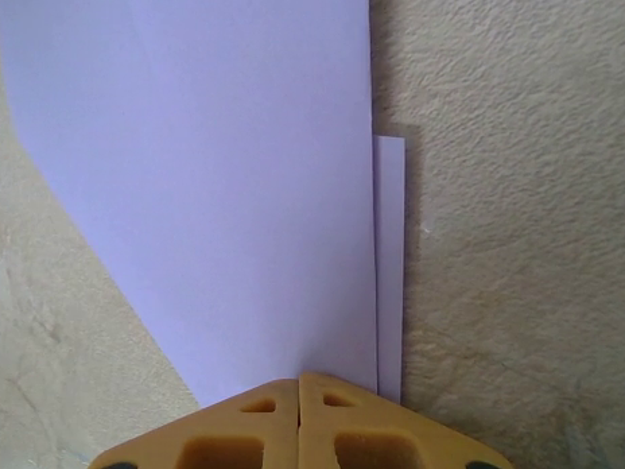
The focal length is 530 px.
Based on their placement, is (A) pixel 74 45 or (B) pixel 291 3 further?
(A) pixel 74 45

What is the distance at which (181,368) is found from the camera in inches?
4.63

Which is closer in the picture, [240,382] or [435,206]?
[435,206]

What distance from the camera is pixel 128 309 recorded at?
12.5cm

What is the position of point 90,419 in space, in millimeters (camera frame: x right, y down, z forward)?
(-64, 53, 152)

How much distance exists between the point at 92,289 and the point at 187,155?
55 mm

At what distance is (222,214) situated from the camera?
0.097m

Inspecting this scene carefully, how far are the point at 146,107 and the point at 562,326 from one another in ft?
0.266

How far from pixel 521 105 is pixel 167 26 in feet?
0.205

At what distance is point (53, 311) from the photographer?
14.9 centimetres

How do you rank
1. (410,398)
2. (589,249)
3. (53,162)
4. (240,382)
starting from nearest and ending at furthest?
(589,249)
(410,398)
(240,382)
(53,162)

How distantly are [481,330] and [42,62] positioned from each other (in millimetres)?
111

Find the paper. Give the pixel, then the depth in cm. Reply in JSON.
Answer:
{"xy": [197, 119], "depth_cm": 9.4}

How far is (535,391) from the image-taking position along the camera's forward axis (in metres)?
0.070

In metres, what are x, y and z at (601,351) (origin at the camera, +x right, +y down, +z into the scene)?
(0.034, 0.014, 0.064)

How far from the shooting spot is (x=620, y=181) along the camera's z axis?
58mm

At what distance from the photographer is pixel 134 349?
12.8 centimetres

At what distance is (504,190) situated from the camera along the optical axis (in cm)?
6.5
